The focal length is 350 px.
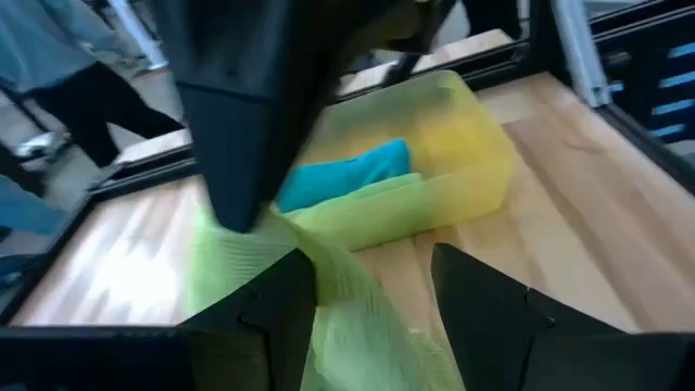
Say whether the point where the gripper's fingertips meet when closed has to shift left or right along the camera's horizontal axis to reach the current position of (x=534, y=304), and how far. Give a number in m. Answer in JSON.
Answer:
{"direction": "right", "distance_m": 0.025}

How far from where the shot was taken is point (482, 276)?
0.081m

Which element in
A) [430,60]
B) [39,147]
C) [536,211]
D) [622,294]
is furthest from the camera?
[39,147]

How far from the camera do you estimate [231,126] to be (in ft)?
0.237

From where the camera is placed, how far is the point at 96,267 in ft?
1.487

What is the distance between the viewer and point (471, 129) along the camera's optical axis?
36.7cm

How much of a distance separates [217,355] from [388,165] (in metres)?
0.333

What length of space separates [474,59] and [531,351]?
0.510m

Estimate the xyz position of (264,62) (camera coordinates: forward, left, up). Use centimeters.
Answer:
(6.5, 1.6, 2.5)

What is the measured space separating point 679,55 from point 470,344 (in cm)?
52.5

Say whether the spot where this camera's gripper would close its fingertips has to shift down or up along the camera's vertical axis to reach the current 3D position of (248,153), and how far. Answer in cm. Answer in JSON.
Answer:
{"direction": "up", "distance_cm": 2.9}

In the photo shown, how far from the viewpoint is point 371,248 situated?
1.103 ft

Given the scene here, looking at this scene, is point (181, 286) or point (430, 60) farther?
point (430, 60)

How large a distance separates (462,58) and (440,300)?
1.597 ft

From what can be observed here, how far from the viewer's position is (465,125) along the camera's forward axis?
0.388 metres

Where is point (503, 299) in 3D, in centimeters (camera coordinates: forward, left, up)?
(6.9, -3.0, -2.0)

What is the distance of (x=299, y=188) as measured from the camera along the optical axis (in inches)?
15.08

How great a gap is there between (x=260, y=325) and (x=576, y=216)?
309 mm

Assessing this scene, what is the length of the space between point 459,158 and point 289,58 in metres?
0.345

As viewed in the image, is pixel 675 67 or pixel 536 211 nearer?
pixel 536 211

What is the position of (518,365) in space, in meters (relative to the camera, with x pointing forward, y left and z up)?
(0.064, -0.031, -0.031)

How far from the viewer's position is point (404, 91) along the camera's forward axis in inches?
16.79

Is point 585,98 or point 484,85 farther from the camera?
point 484,85

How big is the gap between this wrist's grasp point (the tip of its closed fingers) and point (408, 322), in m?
0.184

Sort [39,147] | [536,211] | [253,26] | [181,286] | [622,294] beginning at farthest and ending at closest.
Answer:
[39,147]
[181,286]
[536,211]
[622,294]
[253,26]

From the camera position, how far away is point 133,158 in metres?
0.646

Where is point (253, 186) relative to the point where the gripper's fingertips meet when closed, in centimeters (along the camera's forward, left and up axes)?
(-3.1, 3.2, 2.2)
